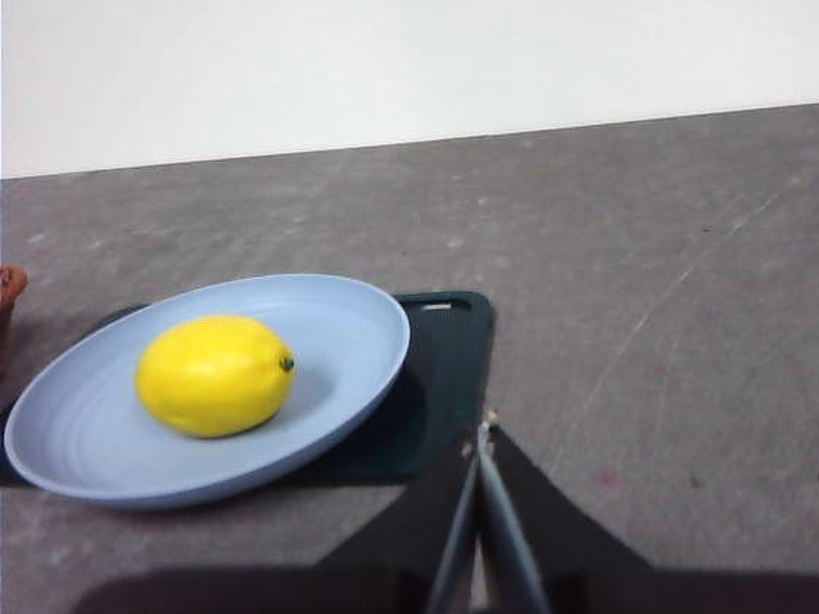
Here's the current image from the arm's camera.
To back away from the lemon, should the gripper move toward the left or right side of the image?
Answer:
right
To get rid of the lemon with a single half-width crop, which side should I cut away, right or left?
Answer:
left
